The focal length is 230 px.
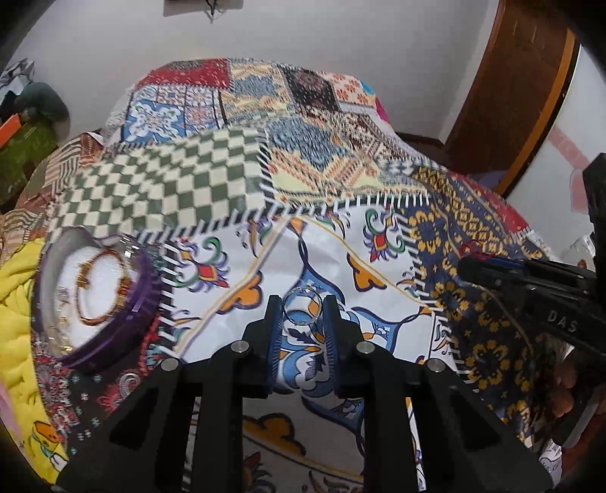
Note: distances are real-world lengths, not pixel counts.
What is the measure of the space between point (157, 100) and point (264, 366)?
0.521m

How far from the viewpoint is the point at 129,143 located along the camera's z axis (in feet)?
0.930

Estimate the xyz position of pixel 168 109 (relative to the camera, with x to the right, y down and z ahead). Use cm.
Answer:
(-27.6, -27.6, 35.7)

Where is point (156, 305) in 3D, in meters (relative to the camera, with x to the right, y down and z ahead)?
(-0.098, 0.040, 0.129)

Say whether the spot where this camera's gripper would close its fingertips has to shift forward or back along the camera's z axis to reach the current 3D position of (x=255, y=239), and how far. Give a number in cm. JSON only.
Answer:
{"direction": "forward", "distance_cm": 3.2}

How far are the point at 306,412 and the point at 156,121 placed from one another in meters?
0.479

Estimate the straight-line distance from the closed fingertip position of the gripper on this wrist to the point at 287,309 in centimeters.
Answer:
1.9

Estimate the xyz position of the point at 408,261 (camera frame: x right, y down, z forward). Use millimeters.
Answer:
(89, 15, 184)

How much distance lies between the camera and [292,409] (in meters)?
0.107

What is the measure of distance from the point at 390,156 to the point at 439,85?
1698 mm

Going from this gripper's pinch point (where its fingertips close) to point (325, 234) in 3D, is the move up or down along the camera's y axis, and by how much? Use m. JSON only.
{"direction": "up", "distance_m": 0.042}

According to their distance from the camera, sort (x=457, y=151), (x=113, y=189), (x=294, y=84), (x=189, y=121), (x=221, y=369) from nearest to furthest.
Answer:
(x=221, y=369) < (x=113, y=189) < (x=189, y=121) < (x=294, y=84) < (x=457, y=151)

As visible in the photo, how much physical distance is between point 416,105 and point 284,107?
65.36 inches

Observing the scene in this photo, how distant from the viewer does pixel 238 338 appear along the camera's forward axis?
126mm

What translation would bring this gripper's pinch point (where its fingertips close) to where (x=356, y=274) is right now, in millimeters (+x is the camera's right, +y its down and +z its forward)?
(38, -13, 37)

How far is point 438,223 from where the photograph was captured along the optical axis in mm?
207

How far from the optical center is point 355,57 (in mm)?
1093

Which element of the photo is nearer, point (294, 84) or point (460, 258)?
point (460, 258)

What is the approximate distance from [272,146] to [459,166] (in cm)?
209.8

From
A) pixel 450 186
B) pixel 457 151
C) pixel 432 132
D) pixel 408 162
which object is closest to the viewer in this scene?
pixel 450 186

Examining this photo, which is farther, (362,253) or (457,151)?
(457,151)

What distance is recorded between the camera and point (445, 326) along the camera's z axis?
15.7 cm

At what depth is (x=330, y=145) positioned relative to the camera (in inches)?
10.76

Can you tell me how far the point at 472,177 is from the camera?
1.355m

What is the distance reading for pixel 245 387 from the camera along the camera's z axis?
0.065 m

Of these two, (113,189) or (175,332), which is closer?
(175,332)

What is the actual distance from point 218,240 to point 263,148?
3.62 inches
